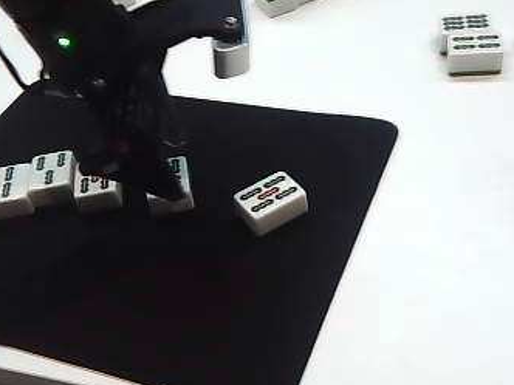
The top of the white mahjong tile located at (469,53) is 2.3 centimetres above the tabletop.
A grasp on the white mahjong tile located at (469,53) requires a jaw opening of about 4.2 centimetres.
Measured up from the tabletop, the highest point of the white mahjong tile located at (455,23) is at 2.3 centimetres.
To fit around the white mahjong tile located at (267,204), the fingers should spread 4.8 centimetres.
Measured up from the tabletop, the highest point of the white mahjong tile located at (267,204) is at 2.5 centimetres.
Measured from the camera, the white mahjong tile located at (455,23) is 62.7 centimetres away.
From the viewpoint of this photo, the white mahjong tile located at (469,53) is 59.5 centimetres away.
